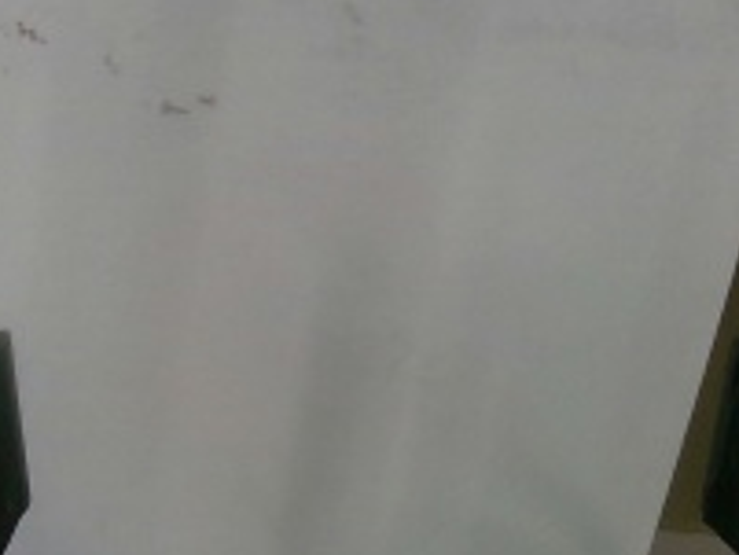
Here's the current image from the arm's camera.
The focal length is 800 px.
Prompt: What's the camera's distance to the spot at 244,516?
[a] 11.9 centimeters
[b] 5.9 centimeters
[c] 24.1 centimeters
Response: [c] 24.1 centimeters

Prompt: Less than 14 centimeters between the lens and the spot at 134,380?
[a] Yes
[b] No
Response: [b] No

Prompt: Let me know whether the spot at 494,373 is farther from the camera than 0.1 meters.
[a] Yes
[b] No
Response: [a] Yes

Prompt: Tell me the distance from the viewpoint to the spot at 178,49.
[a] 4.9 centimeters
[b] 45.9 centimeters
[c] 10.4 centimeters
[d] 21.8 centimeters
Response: [d] 21.8 centimeters

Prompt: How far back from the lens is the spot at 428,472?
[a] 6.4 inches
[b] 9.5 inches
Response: [b] 9.5 inches

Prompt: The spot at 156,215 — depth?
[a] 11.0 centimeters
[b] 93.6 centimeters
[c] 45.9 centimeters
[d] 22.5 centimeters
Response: [d] 22.5 centimeters

